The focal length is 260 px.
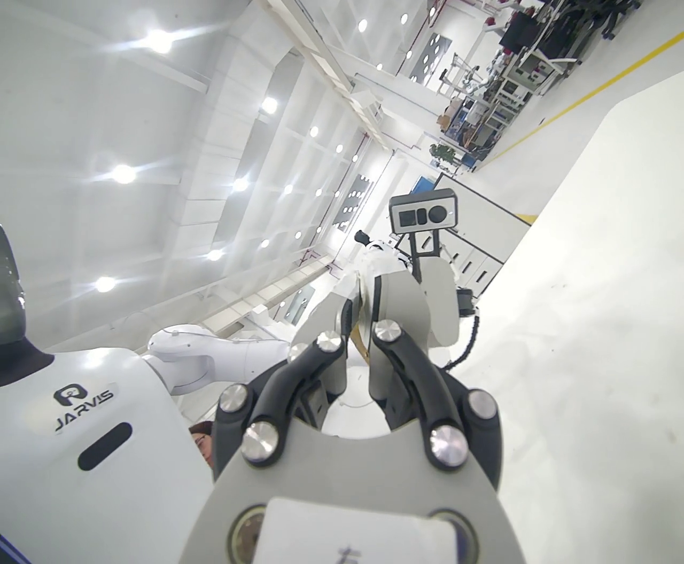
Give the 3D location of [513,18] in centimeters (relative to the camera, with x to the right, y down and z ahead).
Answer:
(295.3, -453.4, 444.2)

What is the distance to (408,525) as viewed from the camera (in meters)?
0.051

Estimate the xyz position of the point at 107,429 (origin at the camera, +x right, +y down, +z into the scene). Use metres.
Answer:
(-0.320, 0.214, 0.302)

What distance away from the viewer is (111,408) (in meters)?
0.322

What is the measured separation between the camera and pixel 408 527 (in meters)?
0.050

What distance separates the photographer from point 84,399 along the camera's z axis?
0.995 feet

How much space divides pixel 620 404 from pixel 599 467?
0.177 feet

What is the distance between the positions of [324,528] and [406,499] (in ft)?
0.063

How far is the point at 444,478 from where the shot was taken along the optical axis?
0.059 meters

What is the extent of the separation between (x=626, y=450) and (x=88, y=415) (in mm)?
559

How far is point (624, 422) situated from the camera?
0.189 meters

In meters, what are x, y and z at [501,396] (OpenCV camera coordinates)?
(0.201, 0.173, 0.338)

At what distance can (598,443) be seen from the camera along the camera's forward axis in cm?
19.8

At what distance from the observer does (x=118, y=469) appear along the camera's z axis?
28.7cm

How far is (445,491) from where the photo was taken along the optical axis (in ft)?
0.188
